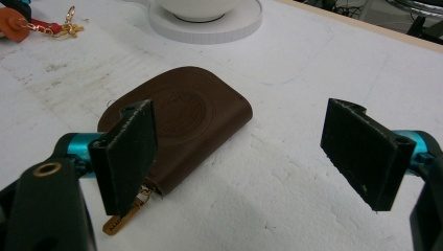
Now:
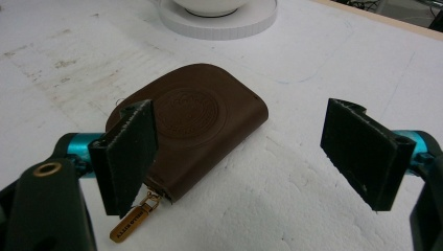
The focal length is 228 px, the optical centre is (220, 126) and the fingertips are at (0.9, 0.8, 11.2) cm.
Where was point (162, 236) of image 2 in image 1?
[153, 228]
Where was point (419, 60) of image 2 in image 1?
[393, 62]
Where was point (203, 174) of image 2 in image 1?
[191, 169]
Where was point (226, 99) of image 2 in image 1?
[212, 100]
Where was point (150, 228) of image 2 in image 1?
[142, 221]
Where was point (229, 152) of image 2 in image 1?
[216, 149]
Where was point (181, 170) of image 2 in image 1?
[170, 166]
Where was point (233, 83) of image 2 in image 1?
[219, 84]
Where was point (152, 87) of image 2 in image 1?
[141, 89]
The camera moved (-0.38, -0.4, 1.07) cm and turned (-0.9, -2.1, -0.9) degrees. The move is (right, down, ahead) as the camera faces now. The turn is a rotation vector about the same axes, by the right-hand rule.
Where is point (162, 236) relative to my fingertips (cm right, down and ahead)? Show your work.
Same point in image 1: (153, 228)
Lens distortion: small
Without the rotation = (153, 228) rotated by (0.9, 2.1, 0.9) degrees = (161, 222)
Disparity in y = 222 - 236 = -14 px
Pixels from centre = 222 - 126 = 96 px
Depth = (focal length * move down - pixels from centre * move ahead) / disparity = (228 * (-0.4) - 96 * 1.07) / (-14) = (-91.2 - 102.72) / (-14) = -193.92 / (-14) = 13.9 cm
Right of the camera = (x - centre x) * depth / focal length = (162 - 220) * 13.9 / 228 = -3.5 cm
Down from the camera = (y - centre y) * depth / focal length = (236 - 126) * 13.9 / 228 = 6.7 cm
Offset = (right, down, depth) - fingertips = (-3.5, 6.7, 13.9) - (0.9, 0.8, 11.2) = (-4.4, 5.9, 2.7) cm
Between the fingers? no
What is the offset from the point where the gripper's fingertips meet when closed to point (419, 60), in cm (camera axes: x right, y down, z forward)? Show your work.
Same point in image 1: (393, 62)
Lens distortion: small
Without the rotation = (393, 62) rotated by (0.9, 2.1, 0.9) degrees = (408, 59)
Disparity in x = 408 - 419 = -11 px
Pixels from centre = 408 - 220 = 188 px
Depth = (focal length * move right - pixels from centre * move ahead) / disparity = (228 * (-0.38) - 188 * 1.07) / (-11) = (-86.64 - 201.16) / (-11) = -287.8 / (-11) = 26.2 cm
Right of the camera ≈ 23.1 cm
Down from the camera ≈ -7.7 cm
Offset = (right, down, depth) - fingertips = (23.1, -7.7, 26.2) - (0.9, 0.8, 11.2) = (22.2, -8.5, 15.0) cm
Between the fingers? no
